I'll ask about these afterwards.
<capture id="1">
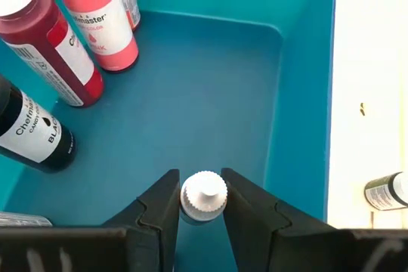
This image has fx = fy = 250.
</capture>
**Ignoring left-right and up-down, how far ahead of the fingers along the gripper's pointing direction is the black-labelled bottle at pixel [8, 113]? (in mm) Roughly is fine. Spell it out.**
Sixteen millimetres.

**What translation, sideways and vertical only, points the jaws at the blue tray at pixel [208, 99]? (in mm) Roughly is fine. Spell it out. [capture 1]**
Eleven millimetres right, then twenty millimetres up.

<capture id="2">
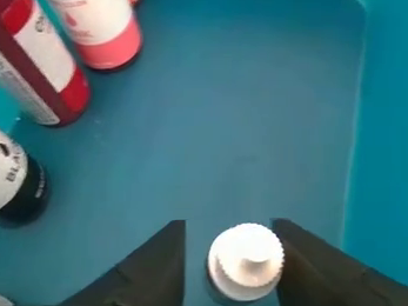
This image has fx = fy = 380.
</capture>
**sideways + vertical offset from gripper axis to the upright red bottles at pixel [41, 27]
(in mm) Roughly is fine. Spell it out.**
Seventy-one millimetres left, then fifty-eight millimetres up.

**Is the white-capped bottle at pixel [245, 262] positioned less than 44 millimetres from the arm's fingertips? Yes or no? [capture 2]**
Yes.

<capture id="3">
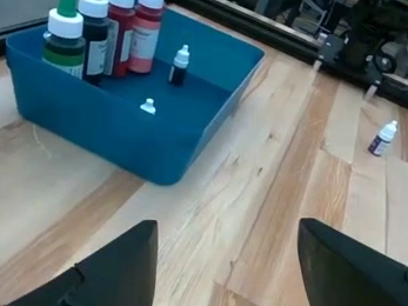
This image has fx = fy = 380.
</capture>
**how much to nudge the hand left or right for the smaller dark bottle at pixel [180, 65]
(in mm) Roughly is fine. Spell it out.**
Thirty-two millimetres left.

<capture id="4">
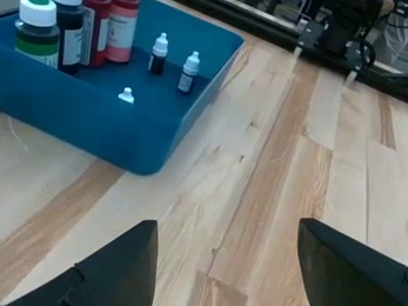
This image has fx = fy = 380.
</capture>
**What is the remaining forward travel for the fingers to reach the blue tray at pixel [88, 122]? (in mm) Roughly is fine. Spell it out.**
Two hundred six millimetres.

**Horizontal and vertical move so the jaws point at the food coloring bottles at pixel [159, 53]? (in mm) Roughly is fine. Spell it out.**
Fifty-seven millimetres left, then thirty-three millimetres up.

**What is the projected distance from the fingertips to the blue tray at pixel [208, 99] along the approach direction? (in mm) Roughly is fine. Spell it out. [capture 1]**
Eighty-nine millimetres.

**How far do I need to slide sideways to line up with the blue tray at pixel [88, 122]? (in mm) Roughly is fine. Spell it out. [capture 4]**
Ninety-eight millimetres left.

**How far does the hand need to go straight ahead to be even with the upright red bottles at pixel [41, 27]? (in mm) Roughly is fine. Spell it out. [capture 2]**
Sixty-three millimetres.

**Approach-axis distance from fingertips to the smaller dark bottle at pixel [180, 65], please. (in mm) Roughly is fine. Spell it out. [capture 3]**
Three hundred ninety-two millimetres.

